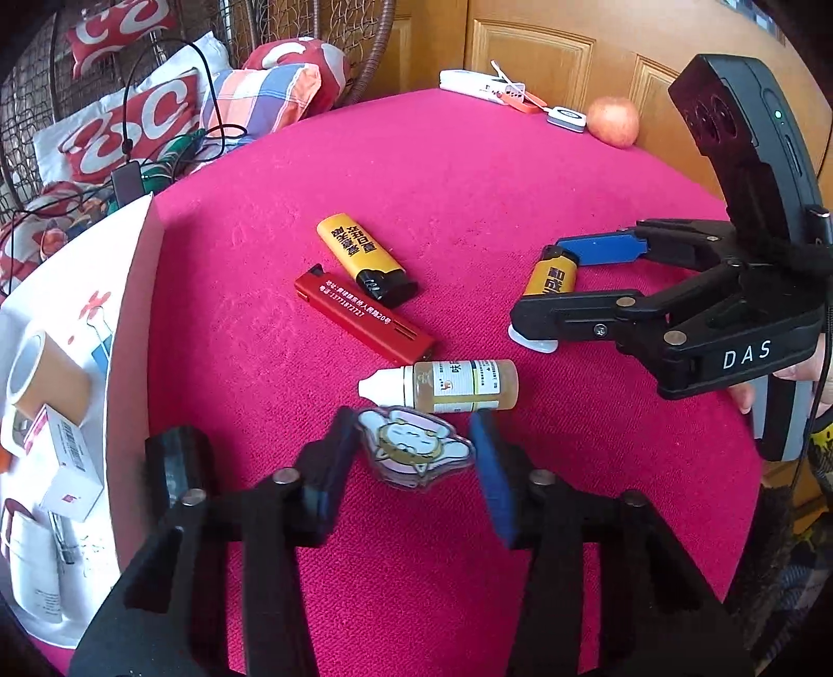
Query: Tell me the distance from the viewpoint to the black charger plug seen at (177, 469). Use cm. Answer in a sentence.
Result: The black charger plug seen at (177, 469) lies at roughly 9.0cm from the camera.
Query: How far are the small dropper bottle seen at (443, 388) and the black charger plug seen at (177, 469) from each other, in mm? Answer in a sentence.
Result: Going straight from the small dropper bottle seen at (443, 388) to the black charger plug seen at (177, 469) covers 107mm.
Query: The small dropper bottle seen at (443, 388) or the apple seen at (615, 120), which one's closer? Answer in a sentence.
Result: When the apple seen at (615, 120) and the small dropper bottle seen at (443, 388) are compared by distance to the camera, the closer is the small dropper bottle.
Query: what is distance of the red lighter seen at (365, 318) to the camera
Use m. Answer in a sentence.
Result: The range from the camera to the red lighter seen at (365, 318) is 0.140m.
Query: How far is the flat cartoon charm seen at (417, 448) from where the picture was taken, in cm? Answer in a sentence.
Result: In camera coordinates, the flat cartoon charm seen at (417, 448) has a depth of 10.5cm.
